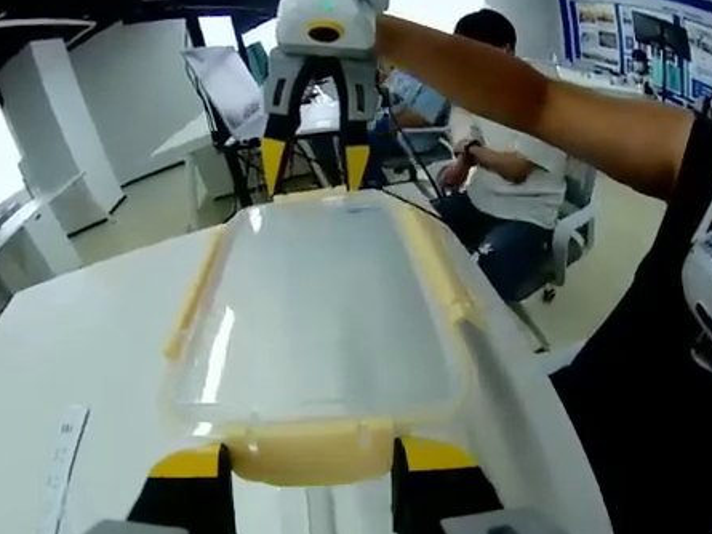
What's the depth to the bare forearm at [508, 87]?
0.318 metres
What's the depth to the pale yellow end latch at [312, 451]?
0.102 metres
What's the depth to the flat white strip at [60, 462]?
0.249 metres
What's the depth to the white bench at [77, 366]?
0.389 metres
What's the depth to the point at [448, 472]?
0.078 metres
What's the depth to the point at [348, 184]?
0.278 metres
